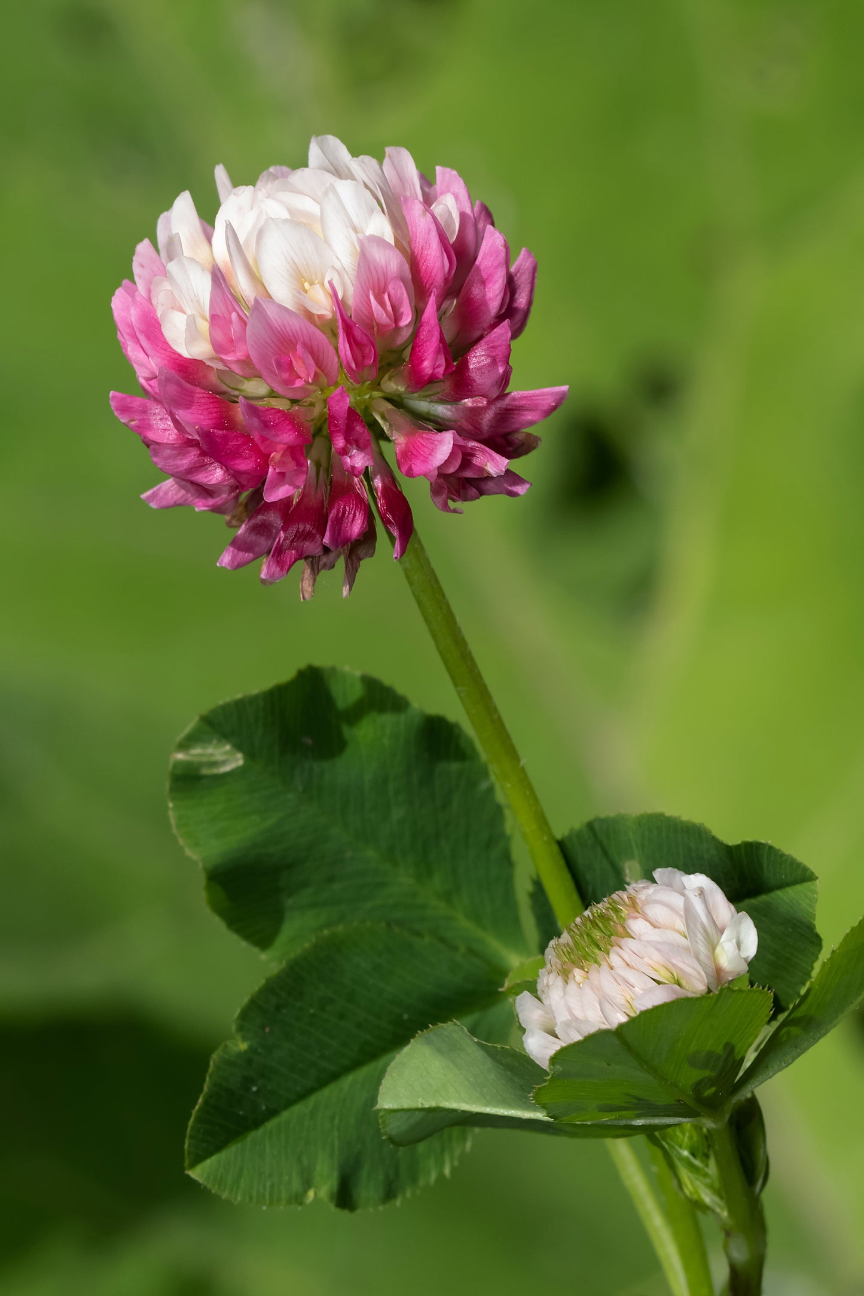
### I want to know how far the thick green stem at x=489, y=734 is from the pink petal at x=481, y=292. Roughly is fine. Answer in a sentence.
A straight line from the thick green stem at x=489, y=734 to the pink petal at x=481, y=292 would be 2 centimetres long.

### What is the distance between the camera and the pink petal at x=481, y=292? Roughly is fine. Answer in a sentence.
The pink petal at x=481, y=292 sits 9 centimetres from the camera.

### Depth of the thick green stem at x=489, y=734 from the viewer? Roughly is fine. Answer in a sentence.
The range from the camera to the thick green stem at x=489, y=734 is 8 centimetres.

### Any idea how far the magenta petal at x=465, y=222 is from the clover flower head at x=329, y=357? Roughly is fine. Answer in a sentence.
A straight line from the magenta petal at x=465, y=222 to the clover flower head at x=329, y=357 would be 1 centimetre long.

